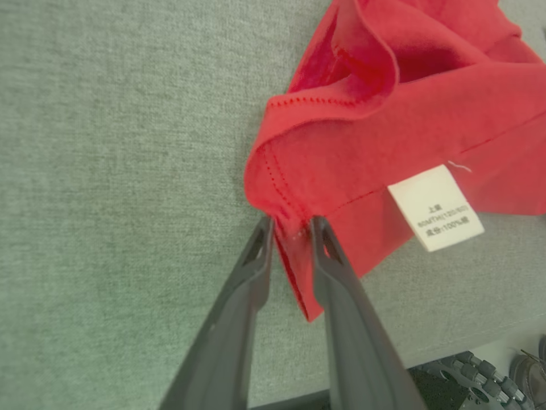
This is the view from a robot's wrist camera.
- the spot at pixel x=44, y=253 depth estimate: 9 centimeters.
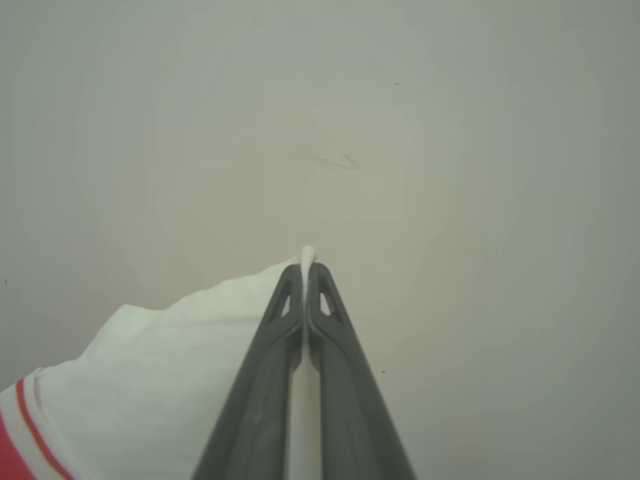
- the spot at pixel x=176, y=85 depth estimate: 40 centimeters.
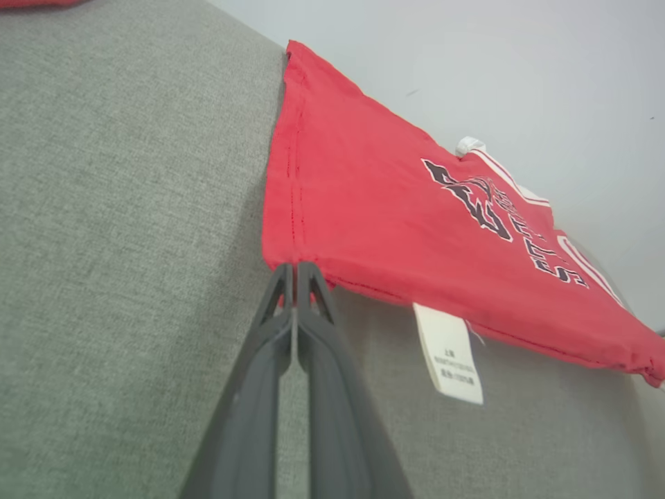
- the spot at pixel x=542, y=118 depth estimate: 63 centimeters.
